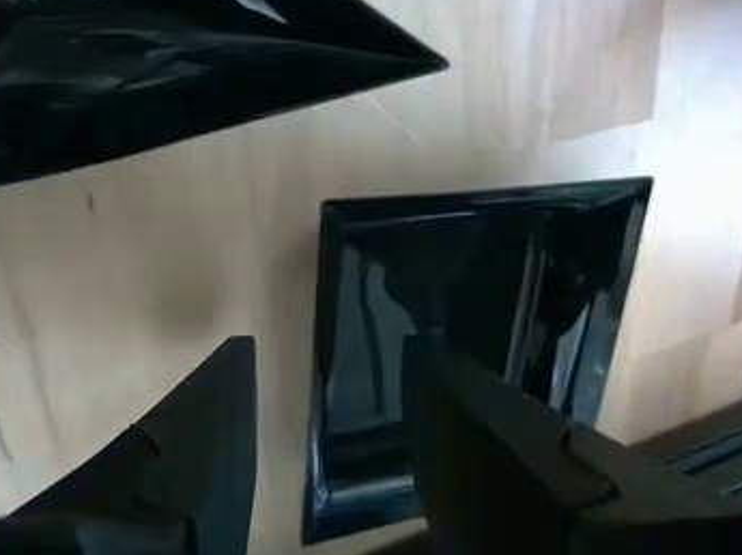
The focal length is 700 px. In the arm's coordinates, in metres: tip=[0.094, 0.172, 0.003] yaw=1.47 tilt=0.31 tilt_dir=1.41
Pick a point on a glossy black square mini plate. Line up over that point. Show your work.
Glossy black square mini plate: at (489, 269)
Spot straight below the gripper: (308, 323)
Error right in the picture ≈ 0.036 m
Error up in the picture ≈ 0.007 m
Picture right, in the arm's axes = (cos(yaw), sin(yaw)) = (cos(1.47), sin(1.47)) = (0.101, 0.995)
Picture up, in the arm's axes = (-sin(yaw), cos(yaw)) = (-0.995, 0.101)
Move = error right × picture right + error up × picture up = 0.036 × (0.101, 0.995) + 0.007 × (-0.995, 0.101) = (-0.003, 0.037) m
Goal = tip + move = (0.094, 0.172) + (-0.003, 0.037) = (0.091, 0.209) m
Length of the move = √((-0.003)² + 0.037²) = 0.037 m
Already lined up (within 0.02 m)? 0.037 ≥ 0.02, so no
